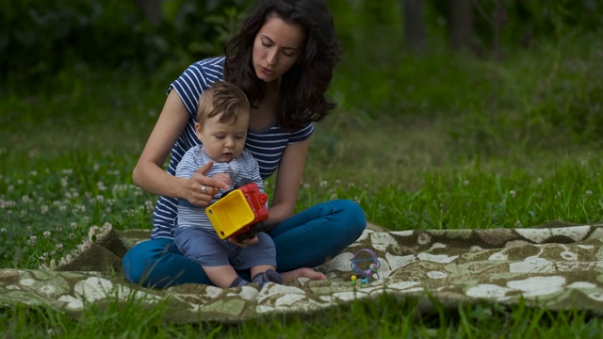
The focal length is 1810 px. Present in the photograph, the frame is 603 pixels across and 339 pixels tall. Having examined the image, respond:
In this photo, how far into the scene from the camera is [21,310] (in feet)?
20.4

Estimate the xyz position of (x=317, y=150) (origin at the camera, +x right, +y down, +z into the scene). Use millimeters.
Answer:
(122, -151, 14164)

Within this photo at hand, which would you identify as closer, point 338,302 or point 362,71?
point 338,302

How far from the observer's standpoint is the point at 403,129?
1718 centimetres

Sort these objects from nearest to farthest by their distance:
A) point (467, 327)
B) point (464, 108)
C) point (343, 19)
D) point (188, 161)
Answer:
point (467, 327)
point (188, 161)
point (464, 108)
point (343, 19)

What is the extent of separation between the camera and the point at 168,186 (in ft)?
23.2

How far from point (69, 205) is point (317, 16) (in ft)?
10.7

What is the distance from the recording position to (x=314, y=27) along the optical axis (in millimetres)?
7357

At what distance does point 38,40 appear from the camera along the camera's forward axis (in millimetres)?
19104

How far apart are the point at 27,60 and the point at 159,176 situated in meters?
12.3

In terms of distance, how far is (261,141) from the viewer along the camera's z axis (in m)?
7.83

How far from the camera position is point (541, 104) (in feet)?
48.7

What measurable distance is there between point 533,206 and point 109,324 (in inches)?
161

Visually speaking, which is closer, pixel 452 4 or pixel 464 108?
pixel 464 108

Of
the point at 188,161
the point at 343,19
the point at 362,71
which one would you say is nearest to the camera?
the point at 188,161

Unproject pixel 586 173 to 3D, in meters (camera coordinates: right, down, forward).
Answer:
(1.67, 0.02, 10.62)

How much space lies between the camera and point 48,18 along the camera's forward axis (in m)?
19.3

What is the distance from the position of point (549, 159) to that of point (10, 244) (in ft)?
17.8

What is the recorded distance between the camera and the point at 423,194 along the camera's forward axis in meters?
10.3

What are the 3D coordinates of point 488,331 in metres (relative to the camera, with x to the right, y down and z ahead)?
(0.58, 0.51, 5.65)

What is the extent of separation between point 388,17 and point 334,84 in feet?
71.3

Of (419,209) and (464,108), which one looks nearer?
(419,209)

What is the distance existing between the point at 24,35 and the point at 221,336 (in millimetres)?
13276
